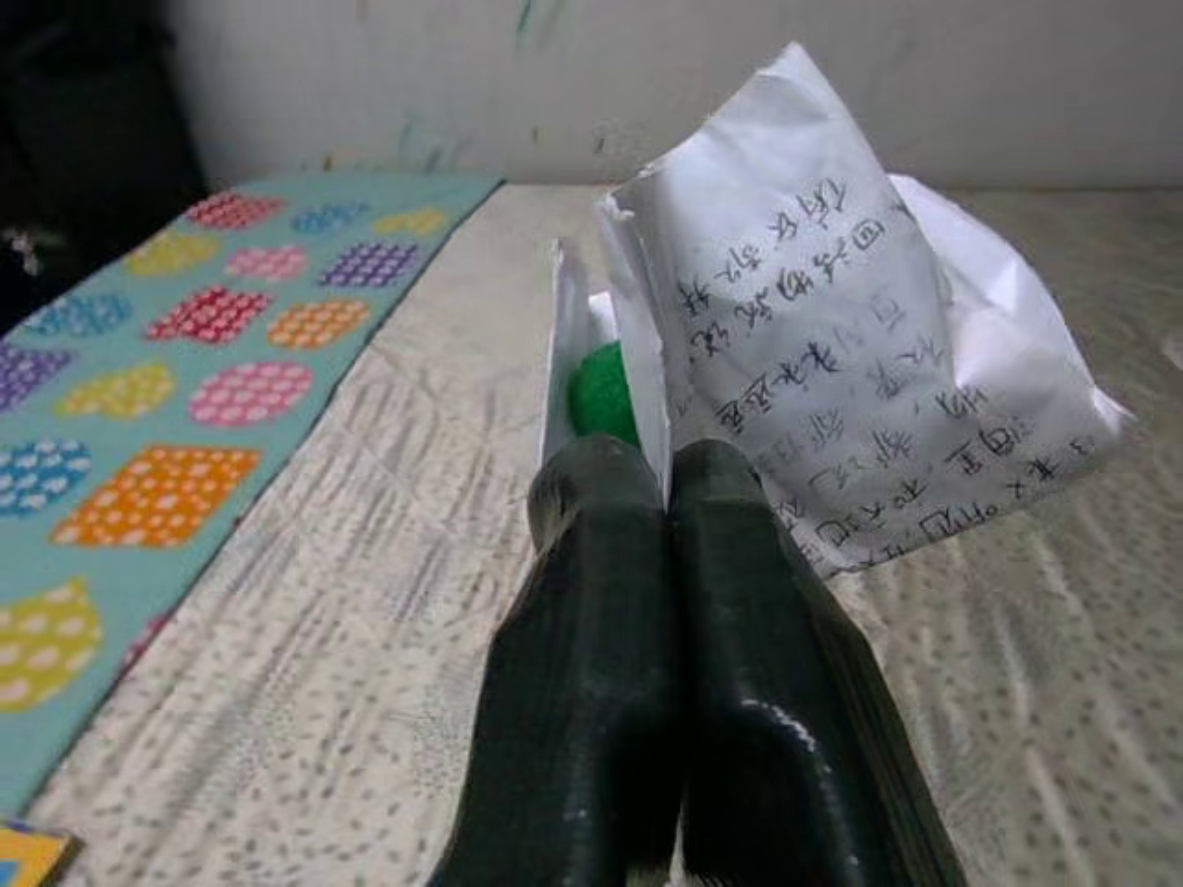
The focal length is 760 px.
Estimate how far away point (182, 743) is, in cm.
48.3
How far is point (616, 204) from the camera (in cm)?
11.0
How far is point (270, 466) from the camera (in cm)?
71.5
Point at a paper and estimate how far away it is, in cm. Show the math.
Pixel: (853, 331)
Endpoints: (666, 156), (973, 526)
Size in the image = √((973 - 666)² + (526 - 156)²) = 481 px
Physical size ≈ 7.6 cm
Distance from the camera = focal length × physical size / size in the image = 760 × 7.6 / 481 = 12.0 cm
